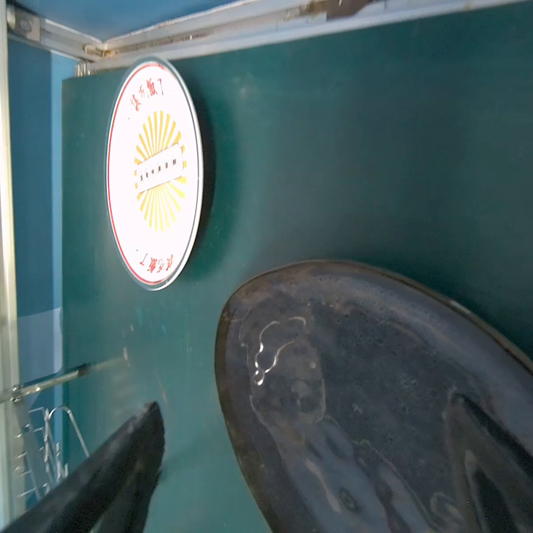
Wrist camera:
### What two moves in the plane at right angles to the fingers would put the TCP in line with the orange-sunburst white plate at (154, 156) (inches)? Use a full sentence.
To line the gripper up with the orange-sunburst white plate, it should move 4.9 inches left and 1.6 inches up.

